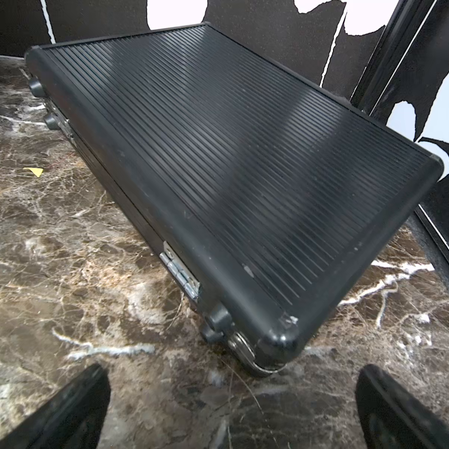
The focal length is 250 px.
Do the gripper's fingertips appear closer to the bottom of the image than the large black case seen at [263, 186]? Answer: yes
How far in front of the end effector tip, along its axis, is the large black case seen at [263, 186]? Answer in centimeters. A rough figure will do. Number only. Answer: 8
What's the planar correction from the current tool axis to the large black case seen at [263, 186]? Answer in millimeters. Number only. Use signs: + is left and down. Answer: (-20, -43)
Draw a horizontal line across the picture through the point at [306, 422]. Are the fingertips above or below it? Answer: above
